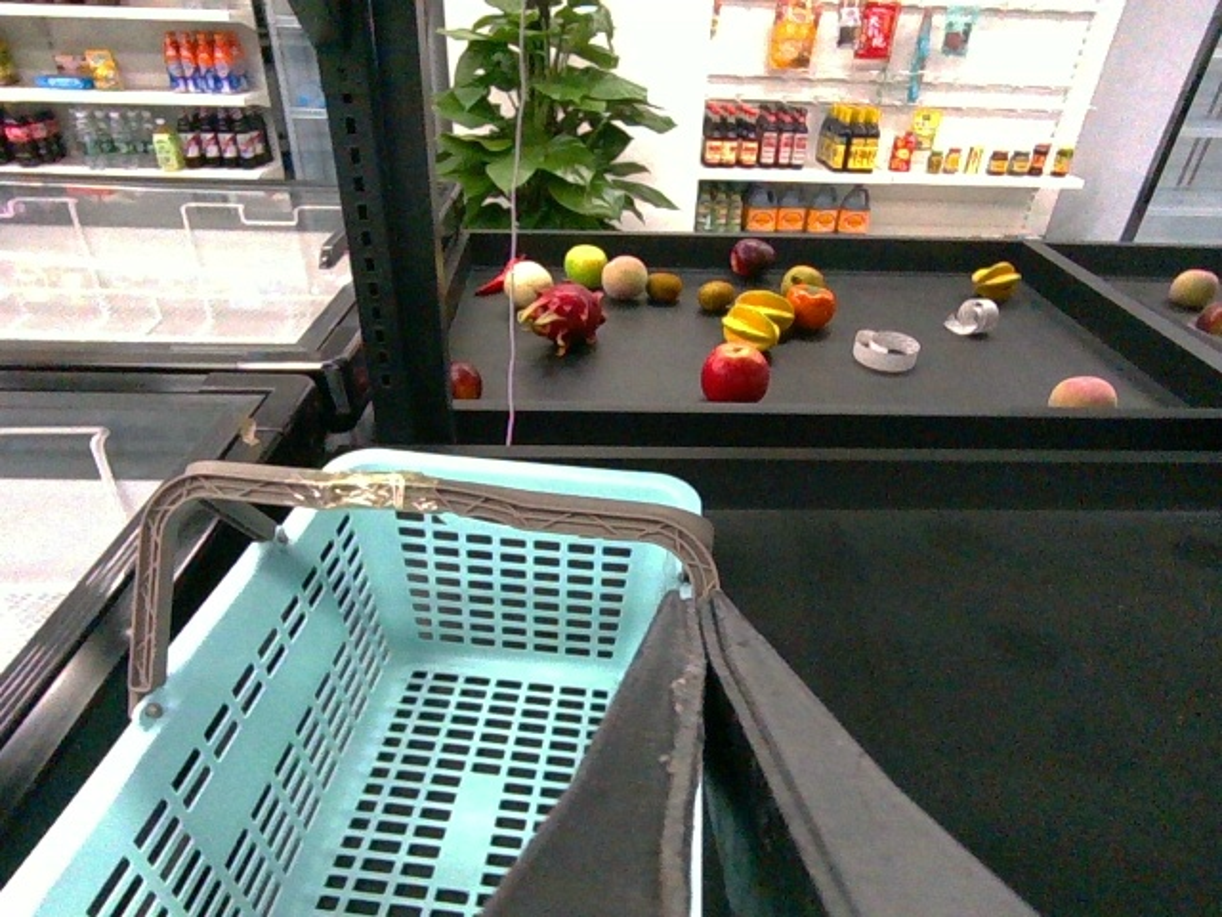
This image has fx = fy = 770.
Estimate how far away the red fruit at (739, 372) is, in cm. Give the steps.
Real size ≈ 9.0 cm
Opposite edges: (703, 370), (768, 374)
Size in pixels = √((768 − 703)² + (374 − 370)²) = 65 px
Distance from the camera = focal length × real size ÷ size in pixels = 770 × 9.0 ÷ 65 = 106.6 cm
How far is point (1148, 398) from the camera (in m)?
1.164
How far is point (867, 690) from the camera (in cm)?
66.3
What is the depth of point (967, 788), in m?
0.589
